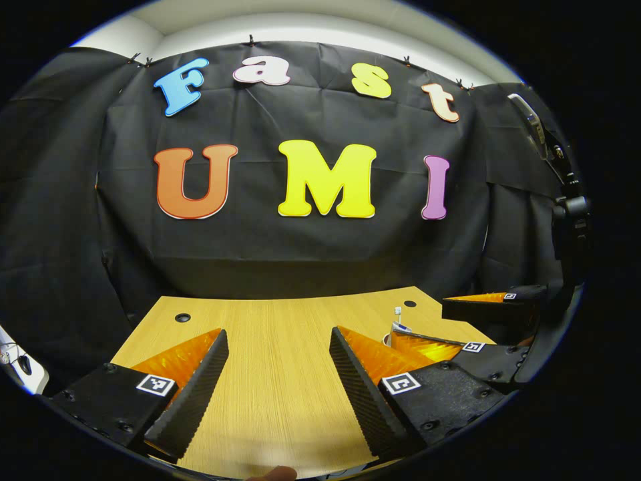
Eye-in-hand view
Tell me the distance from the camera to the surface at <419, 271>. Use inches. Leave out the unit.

34.6

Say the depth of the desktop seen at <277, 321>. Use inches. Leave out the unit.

25.1

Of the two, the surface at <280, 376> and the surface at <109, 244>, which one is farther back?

surface at <109, 244>

